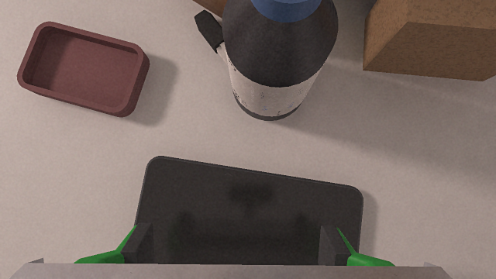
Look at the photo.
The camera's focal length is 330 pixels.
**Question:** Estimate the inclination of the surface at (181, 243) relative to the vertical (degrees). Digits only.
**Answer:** 90

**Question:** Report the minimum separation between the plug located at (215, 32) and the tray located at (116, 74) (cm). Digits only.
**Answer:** 4.4

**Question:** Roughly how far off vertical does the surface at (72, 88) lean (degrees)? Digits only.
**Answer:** 90

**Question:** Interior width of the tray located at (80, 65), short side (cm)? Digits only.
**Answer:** 4.6

